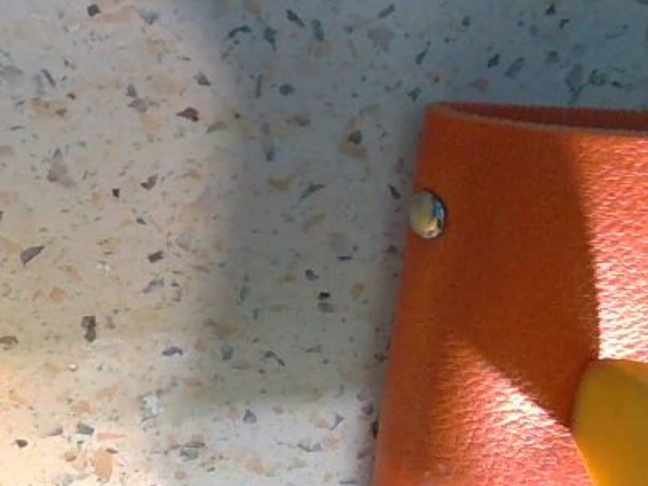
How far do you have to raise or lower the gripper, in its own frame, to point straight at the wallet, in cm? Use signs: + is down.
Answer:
-2.8
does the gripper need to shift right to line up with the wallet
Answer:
Yep.
